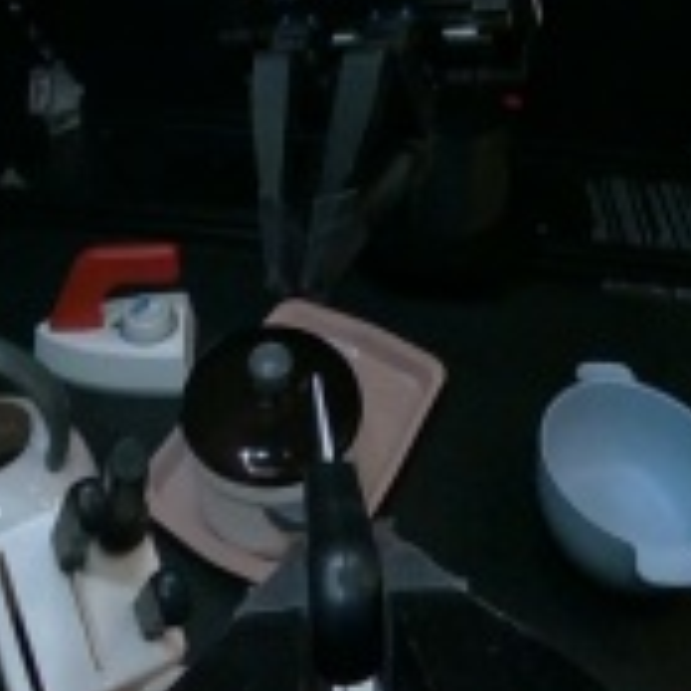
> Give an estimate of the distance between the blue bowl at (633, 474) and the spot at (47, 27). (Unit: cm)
I get 62.2 cm.
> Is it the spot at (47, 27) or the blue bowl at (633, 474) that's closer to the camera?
Looks like the blue bowl at (633, 474).
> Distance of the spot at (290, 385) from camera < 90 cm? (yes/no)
yes
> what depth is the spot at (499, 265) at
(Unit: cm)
Roughly 63.0 cm from the viewpoint.
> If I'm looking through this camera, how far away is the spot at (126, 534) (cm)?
The spot at (126, 534) sits about 29.2 cm away.
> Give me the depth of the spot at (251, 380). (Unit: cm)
Roughly 44.8 cm.
